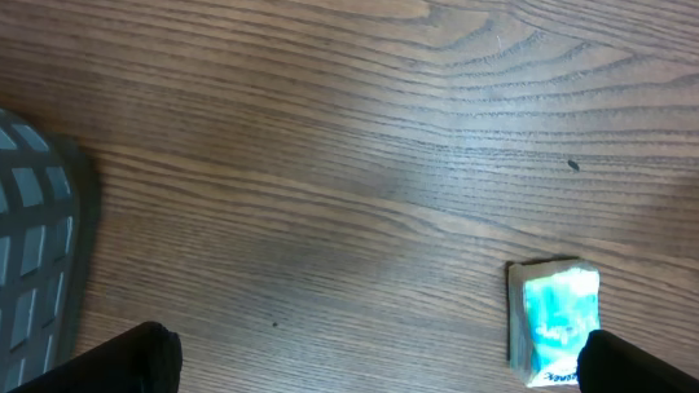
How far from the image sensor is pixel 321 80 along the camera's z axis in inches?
10.14

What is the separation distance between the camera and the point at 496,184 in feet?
0.860

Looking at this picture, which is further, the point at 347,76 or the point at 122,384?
the point at 347,76

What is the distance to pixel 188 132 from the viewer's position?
26.5cm

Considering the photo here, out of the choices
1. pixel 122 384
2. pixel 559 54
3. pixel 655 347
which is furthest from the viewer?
pixel 655 347

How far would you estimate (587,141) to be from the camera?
0.256 m

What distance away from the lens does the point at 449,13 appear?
0.250 m

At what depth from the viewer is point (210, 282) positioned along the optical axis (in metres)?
0.278

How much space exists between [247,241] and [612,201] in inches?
9.34

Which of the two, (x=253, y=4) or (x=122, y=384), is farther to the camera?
(x=253, y=4)

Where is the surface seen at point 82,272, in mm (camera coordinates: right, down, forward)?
(-167, 48, 273)

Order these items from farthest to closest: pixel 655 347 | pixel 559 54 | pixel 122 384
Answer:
pixel 655 347, pixel 559 54, pixel 122 384

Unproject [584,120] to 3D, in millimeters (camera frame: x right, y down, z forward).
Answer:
(148, -48, 255)

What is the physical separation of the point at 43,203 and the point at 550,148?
0.276 m

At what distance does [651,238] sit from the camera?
263mm

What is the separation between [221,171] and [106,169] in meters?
0.071

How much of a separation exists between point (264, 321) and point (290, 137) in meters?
0.122

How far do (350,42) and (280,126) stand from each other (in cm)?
6.6

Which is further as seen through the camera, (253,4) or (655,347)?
(655,347)

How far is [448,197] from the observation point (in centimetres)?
26.4

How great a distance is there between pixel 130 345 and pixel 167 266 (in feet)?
0.686

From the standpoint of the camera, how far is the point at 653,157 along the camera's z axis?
0.256 meters

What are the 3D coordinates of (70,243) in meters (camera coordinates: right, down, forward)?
(-0.148, 0.025, 0.232)
